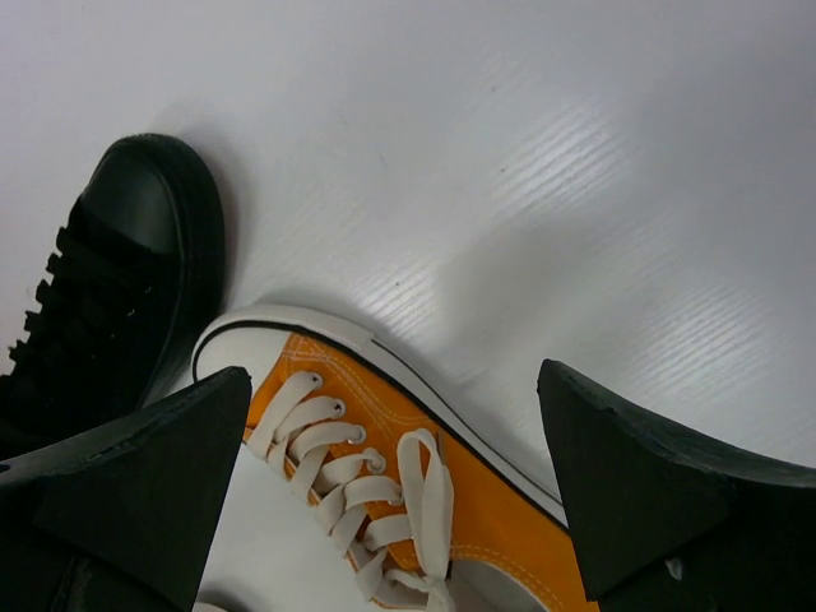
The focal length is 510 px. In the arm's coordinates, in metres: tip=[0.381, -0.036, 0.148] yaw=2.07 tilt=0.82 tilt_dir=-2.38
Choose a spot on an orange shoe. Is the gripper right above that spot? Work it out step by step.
Orange shoe: at (437, 523)
Where the gripper would land: (463, 325)
Offset right in the image: about 0.000 m
Offset up in the image: about -0.077 m
Image right, in the arm's axes = (cos(yaw), sin(yaw)) = (cos(2.07), sin(2.07)) = (-0.479, 0.878)
Image up, in the arm's axes = (-sin(yaw), cos(yaw)) = (-0.878, -0.479)
Move = offset right * image right + offset up * image up = 0.000 * (-0.479, 0.878) + (-0.077) * (-0.878, -0.479) = (0.068, 0.037) m
Target = tip + move = (0.381, -0.036) + (0.068, 0.037) = (0.449, 0.001) m
Length of the move = sqrt(0.068^2 + 0.037^2) = 0.077 m
Lined up (within 0.02 m)? 0.077 >= 0.02, so no
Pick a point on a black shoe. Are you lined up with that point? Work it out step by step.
Black shoe: at (131, 296)
Where the gripper would land: (463, 325)
Offset right in the image: about -0.166 m
Offset up in the image: about 0.017 m
Image right, in the arm's axes = (cos(yaw), sin(yaw)) = (cos(2.07), sin(2.07)) = (-0.479, 0.878)
Image up, in the arm's axes = (-sin(yaw), cos(yaw)) = (-0.878, -0.479)
Move = offset right * image right + offset up * image up = -0.166 * (-0.479, 0.878) + 0.017 * (-0.878, -0.479) = (0.065, -0.154) m
Target = tip + move = (0.381, -0.036) + (0.065, -0.154) = (0.446, -0.190) m
Length of the move = sqrt(0.065^2 + (-0.154)^2) = 0.167 m
Lined up (within 0.02 m)? 0.167 >= 0.02, so no
